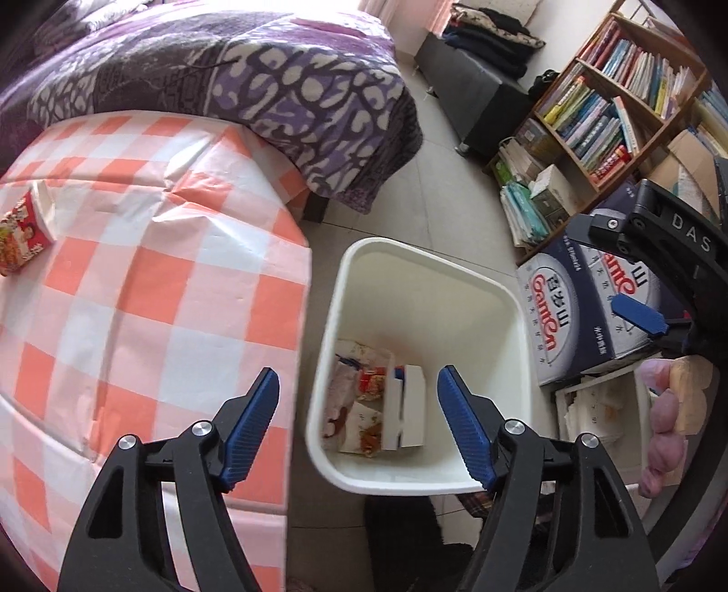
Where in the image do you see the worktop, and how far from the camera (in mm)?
(150,255), 181 mm

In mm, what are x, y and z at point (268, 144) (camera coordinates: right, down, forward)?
(-140, -245, 371)

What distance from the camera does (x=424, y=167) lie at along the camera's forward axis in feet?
2.785

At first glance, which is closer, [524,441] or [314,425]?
[524,441]

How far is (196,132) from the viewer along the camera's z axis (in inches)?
10.31

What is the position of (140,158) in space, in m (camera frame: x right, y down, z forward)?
(-0.244, -0.161, 0.211)

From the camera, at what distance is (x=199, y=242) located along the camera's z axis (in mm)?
205

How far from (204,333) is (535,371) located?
0.757m

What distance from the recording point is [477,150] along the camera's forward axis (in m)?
0.934

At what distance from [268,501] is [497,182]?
1255 mm

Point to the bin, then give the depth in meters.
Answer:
[428,269], 0.286 meters

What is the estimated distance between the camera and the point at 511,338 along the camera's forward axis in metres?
0.294

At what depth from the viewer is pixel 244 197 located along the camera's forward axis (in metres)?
0.257

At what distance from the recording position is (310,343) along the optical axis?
47.1 cm

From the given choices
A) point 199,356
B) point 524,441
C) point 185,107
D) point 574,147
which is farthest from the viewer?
point 574,147

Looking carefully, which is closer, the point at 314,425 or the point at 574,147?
the point at 314,425

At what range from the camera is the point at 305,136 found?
1.117 feet

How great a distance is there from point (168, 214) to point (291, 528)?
1.503ft

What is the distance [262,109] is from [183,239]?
24.5 cm
